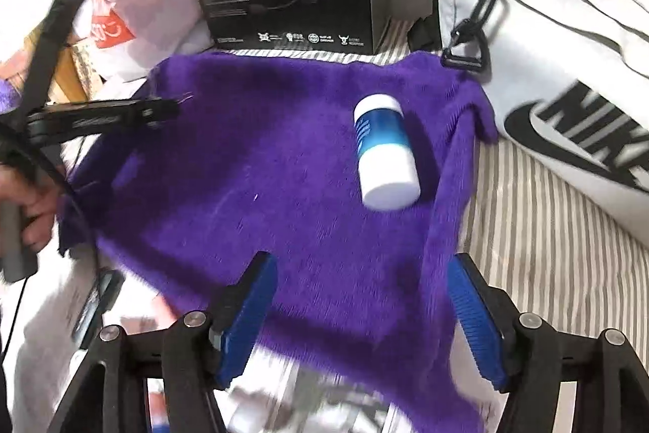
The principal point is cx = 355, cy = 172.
xyz of the blue-and-white bottle relative to the camera, in centimetres, axes x right, y down, z forward. -> 1.4, -1.5, 19.0
